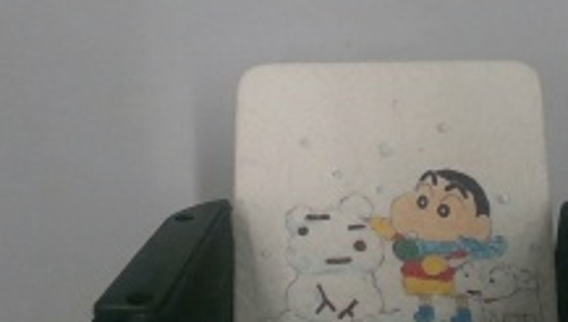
- Find the depth of the point at column 145, row 98. Use m. Digits only.
= 0.134
- I wonder if the point at column 482, row 278 is further away from the camera than the point at column 456, row 37. Return a boolean.
= False
- Which is closest to the camera between the point at column 265, row 181 and the point at column 87, row 252?
= point at column 265, row 181
- Straight-line distance, the point at column 482, row 278 to the point at column 556, row 111? Use m. Digits only.
= 0.062
- So how far away from us is the point at column 333, row 126 in this picture? Use m. Digits only.
= 0.092
